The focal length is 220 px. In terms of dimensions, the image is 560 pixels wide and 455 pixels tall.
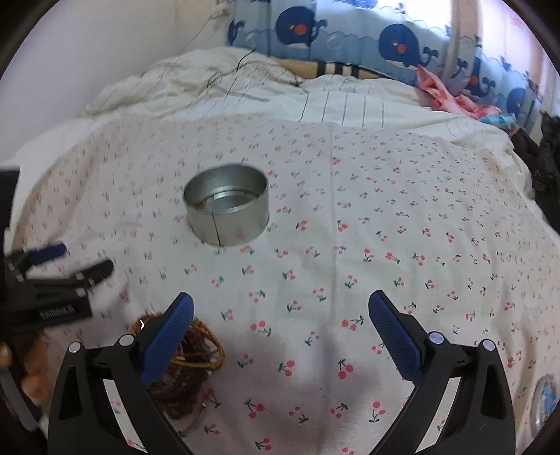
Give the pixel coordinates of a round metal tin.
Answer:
(227, 206)

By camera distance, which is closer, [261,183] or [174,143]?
[261,183]

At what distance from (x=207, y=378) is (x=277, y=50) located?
114.1cm

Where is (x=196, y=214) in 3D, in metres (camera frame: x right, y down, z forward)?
(-0.086, -0.021, 0.207)

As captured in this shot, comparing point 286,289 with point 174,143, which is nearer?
point 286,289

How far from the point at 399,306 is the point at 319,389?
0.105 meters

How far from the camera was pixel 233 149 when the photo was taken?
37.3cm

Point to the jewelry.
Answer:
(191,353)

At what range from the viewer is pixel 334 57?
0.712 metres

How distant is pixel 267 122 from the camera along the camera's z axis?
0.462 m

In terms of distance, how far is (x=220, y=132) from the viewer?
1.394 ft

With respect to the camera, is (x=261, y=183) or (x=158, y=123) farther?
(x=158, y=123)

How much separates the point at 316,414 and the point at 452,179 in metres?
0.431

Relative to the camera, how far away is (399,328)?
2.89 inches

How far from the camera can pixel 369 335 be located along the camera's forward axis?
158mm

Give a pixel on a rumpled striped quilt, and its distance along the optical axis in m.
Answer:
(336, 101), 0.511 m

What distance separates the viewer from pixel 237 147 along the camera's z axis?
1.244 ft

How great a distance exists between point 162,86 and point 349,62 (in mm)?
798

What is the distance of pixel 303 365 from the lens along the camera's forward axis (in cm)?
14.7

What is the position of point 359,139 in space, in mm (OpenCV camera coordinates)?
(158, -192, 386)
